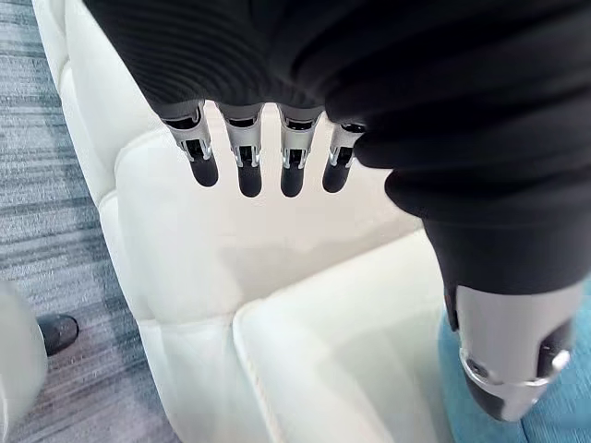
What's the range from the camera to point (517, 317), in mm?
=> Approximately 63 millimeters
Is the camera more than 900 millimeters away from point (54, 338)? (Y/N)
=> N
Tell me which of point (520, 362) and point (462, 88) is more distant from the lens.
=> Point (520, 362)
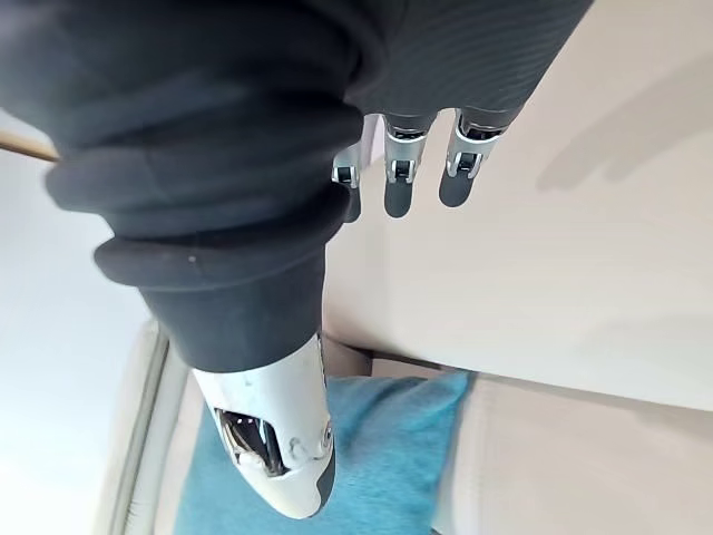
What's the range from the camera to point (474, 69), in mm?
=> Approximately 66 millimeters
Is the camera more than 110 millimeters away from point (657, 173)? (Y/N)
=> Y
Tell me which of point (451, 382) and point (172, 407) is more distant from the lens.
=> Point (172, 407)
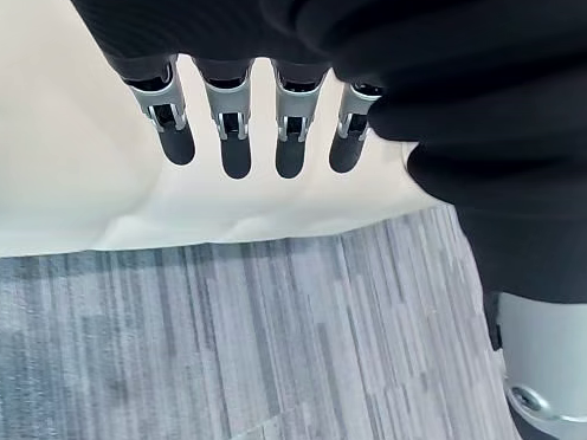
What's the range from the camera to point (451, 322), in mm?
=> Approximately 1310 millimeters
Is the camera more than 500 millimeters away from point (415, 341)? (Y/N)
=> Y
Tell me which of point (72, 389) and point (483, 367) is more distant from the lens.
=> Point (483, 367)
